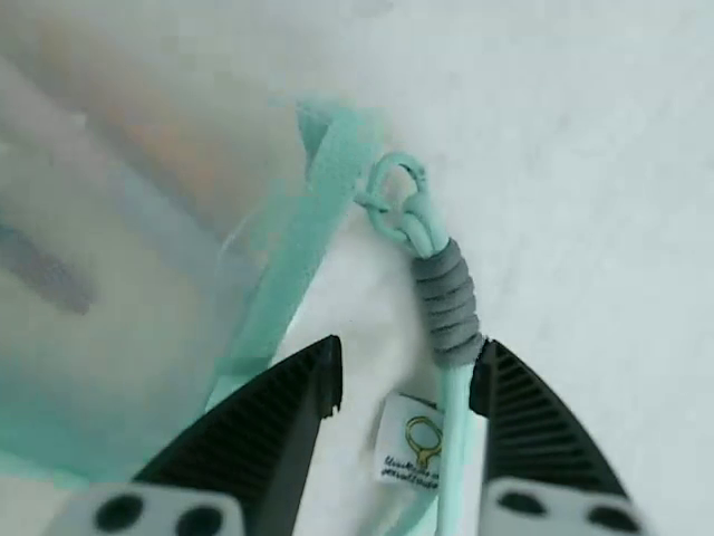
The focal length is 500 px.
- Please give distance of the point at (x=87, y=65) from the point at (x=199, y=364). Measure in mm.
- roughly 90 mm
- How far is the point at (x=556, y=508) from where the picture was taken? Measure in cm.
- Close to 7.3 cm.
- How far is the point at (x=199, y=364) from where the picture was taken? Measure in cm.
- That's 15.6 cm.
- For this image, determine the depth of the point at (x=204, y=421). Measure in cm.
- 9.7 cm or so.
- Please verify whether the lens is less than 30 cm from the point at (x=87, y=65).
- yes
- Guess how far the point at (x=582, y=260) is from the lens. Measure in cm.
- 15.8 cm from the camera.
